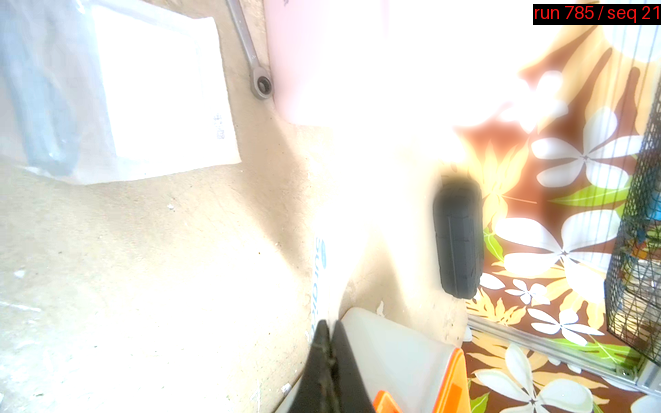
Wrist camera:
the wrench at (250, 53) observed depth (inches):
7
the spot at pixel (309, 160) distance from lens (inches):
10
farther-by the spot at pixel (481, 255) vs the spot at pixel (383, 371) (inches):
14
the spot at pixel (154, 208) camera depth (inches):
6
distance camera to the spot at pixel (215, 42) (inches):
7
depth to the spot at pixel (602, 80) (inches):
13
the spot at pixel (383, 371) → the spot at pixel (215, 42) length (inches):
11
